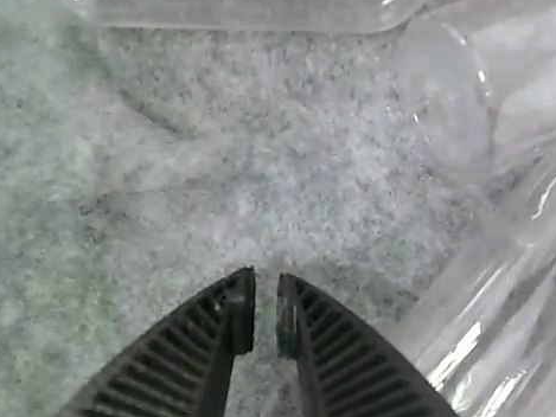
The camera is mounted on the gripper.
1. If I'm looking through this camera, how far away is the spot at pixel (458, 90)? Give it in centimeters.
14.2 cm
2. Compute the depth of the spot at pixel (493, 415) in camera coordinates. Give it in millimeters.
139 mm
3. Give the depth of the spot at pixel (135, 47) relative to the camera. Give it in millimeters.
141 mm
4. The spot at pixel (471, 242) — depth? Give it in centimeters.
14.3 cm
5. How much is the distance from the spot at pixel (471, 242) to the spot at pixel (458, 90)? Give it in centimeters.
4.1 cm
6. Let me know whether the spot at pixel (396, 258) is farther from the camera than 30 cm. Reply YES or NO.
NO
